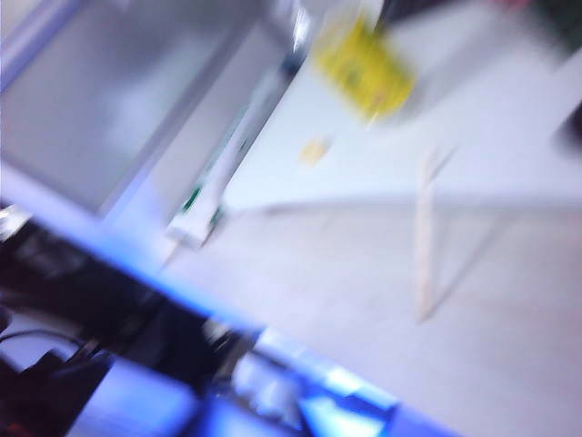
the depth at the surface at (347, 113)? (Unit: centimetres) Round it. approx. 49 cm
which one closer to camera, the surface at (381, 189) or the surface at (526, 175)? the surface at (526, 175)
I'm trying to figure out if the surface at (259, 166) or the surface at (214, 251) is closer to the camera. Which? the surface at (259, 166)
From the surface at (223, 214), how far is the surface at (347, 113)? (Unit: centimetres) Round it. approx. 35 cm
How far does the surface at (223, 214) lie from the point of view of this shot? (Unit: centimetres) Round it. approx. 75 cm
